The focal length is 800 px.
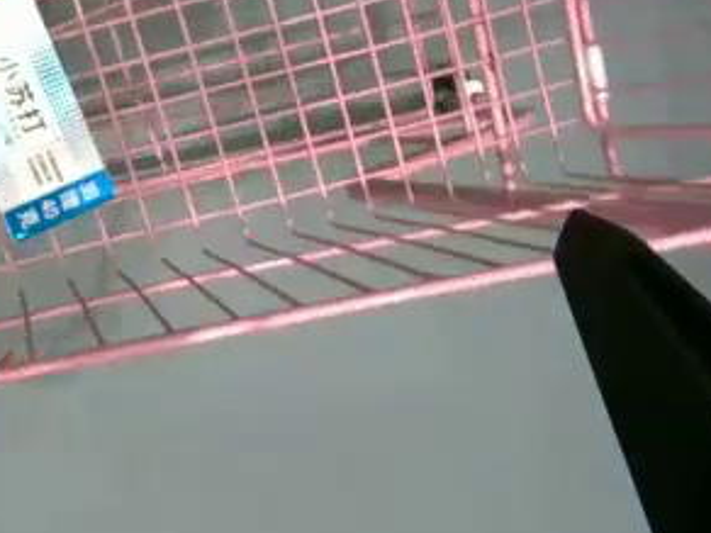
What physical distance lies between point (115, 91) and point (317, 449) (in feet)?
1.828

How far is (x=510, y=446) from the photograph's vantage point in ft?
4.038

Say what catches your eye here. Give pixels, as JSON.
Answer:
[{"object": "cart", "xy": [271, 281]}]

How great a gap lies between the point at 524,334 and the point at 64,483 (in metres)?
0.671

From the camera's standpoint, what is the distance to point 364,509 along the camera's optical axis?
1180mm

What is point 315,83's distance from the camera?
103.9 cm

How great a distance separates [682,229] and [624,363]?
255 millimetres

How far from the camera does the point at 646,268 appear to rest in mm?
120

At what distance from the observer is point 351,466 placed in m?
1.154

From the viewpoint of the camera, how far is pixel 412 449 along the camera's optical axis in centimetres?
117.7

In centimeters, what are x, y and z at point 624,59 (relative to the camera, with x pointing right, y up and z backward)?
(35.0, 28.0, -117.7)

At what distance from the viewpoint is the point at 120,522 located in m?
1.068

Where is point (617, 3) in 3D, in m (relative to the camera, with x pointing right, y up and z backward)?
(0.334, 0.349, -1.154)

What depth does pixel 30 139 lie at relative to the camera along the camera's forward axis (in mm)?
368
